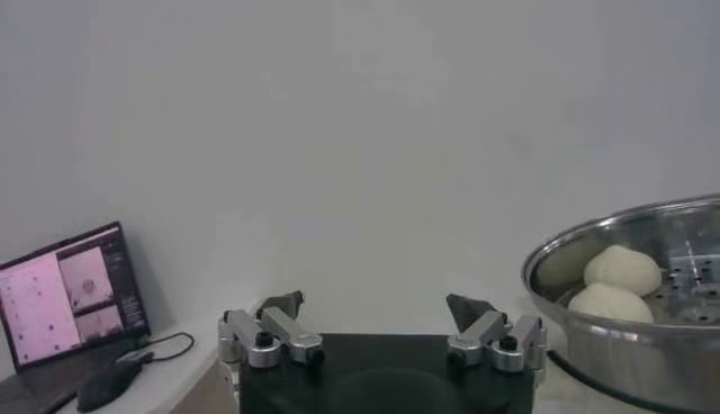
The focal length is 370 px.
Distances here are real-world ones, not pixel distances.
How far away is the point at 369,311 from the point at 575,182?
0.459 meters

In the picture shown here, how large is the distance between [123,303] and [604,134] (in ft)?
3.287

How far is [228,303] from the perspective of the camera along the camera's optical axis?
0.804 m

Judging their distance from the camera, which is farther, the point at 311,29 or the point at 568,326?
the point at 311,29

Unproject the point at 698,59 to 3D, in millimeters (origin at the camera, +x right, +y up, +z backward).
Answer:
(546, 242, -596)

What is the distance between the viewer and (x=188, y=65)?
74.9 cm

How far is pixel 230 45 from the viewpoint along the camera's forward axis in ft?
2.396

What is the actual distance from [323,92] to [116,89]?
454 mm

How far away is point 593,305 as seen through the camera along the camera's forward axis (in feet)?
1.177

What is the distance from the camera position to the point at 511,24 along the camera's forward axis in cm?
63.8

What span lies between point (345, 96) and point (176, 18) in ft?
1.267

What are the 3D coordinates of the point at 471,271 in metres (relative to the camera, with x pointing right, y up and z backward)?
(0.213, -0.122, -0.717)

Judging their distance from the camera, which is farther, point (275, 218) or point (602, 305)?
point (275, 218)

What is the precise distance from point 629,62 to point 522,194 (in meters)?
0.274

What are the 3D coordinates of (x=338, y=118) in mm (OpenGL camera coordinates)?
(-46, 173, -716)

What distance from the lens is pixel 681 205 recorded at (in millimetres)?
432

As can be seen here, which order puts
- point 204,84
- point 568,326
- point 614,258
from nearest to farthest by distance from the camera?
point 568,326 < point 614,258 < point 204,84

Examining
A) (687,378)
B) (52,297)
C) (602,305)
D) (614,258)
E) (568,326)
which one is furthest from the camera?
(52,297)

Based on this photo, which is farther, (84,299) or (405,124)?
(84,299)

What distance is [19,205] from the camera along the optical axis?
854 mm

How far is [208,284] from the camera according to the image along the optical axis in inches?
31.73

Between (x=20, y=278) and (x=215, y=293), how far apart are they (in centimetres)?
45.9

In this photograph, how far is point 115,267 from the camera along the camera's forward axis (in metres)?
0.784
